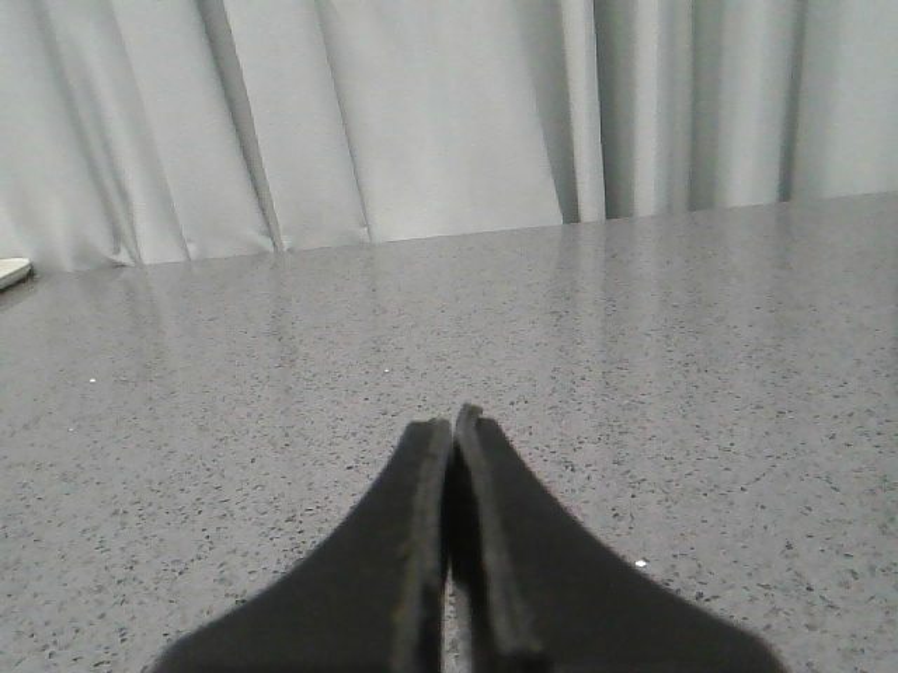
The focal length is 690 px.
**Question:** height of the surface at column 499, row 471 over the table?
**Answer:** It's 4.3 inches up.

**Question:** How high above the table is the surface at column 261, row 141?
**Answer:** Its height is 4.3 inches.

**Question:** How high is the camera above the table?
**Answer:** The camera is at 6.5 inches.

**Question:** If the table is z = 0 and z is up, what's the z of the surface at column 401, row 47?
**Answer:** It's 7.1 inches up.

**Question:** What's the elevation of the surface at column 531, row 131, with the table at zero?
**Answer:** Its height is 3.7 inches.

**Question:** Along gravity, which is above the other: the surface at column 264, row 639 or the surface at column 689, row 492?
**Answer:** The surface at column 264, row 639 is higher.

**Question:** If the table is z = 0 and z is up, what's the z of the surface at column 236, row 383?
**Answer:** Its height is 0.0 inches.

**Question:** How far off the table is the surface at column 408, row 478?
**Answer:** Its height is 4.4 inches.

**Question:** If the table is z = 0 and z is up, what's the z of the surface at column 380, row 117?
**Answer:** It's 4.7 inches up.

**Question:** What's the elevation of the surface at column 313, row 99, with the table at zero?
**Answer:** It's 5.6 inches up.

